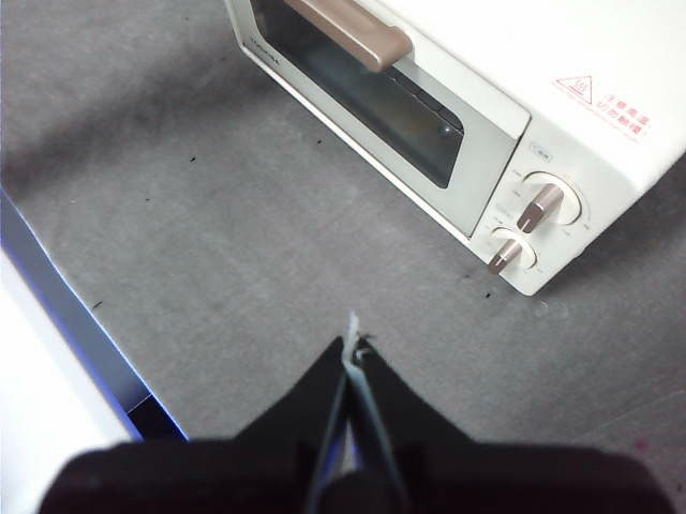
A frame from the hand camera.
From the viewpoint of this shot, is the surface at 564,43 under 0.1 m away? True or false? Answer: false
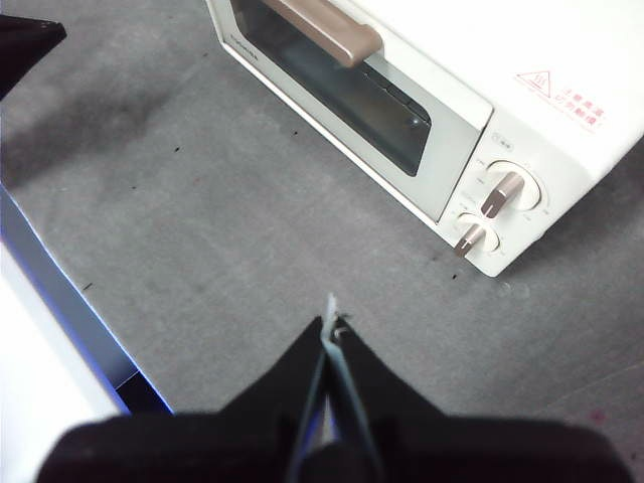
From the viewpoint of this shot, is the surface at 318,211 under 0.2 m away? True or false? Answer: false
